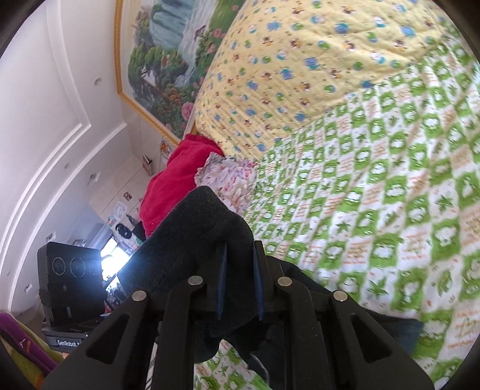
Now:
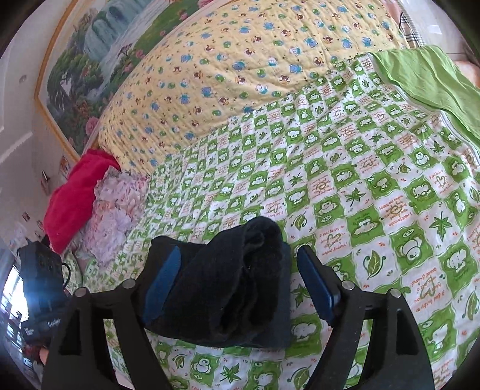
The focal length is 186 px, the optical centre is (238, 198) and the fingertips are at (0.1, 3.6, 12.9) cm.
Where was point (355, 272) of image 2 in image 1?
out of view
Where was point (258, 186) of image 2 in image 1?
[395, 200]
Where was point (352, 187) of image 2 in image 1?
out of view
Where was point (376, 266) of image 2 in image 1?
out of view
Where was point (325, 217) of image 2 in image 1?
out of view
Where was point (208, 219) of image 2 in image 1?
[328, 237]
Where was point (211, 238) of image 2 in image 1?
[330, 267]
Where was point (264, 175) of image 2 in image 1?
[403, 183]
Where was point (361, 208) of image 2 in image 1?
out of view
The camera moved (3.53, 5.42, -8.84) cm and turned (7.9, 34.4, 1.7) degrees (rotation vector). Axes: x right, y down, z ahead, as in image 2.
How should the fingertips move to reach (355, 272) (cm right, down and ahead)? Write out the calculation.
In image 1: out of view, so can't triangulate
Estimated depth ≈ 14.0 cm
Right of the camera ≈ 11.1 cm
Down from the camera ≈ 7.1 cm
From the fingertips = (right, down, depth) - fingertips = (11.1, 7.1, 14.0) - (0.1, 3.6, 12.9) = (11.0, 3.5, 1.1) cm
Between the fingers? no
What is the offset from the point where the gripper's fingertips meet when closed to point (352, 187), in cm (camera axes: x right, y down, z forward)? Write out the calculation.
In image 1: out of view, so can't triangulate
Estimated depth ≈ 21.2 cm
Right of the camera ≈ 15.2 cm
Down from the camera ≈ -1.4 cm
From the fingertips = (right, down, depth) - fingertips = (15.2, -1.4, 21.2) - (0.1, 3.6, 12.9) = (15.1, -5.0, 8.3) cm
Between the fingers? no
